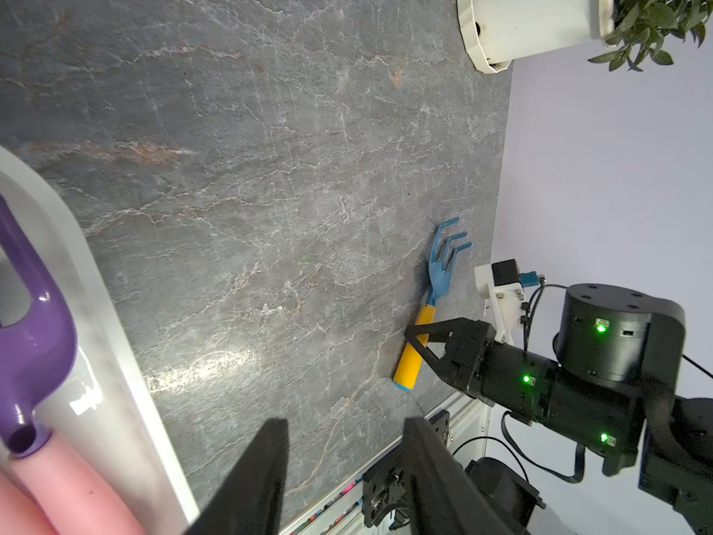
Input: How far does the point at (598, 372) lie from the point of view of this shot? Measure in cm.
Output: 22.1
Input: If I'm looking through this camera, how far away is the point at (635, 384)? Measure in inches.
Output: 8.5
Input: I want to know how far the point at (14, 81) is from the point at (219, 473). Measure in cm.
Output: 24.8
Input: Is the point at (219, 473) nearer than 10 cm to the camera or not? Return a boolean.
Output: false
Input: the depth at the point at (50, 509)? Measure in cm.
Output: 13.4
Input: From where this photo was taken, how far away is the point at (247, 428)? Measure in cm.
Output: 23.5
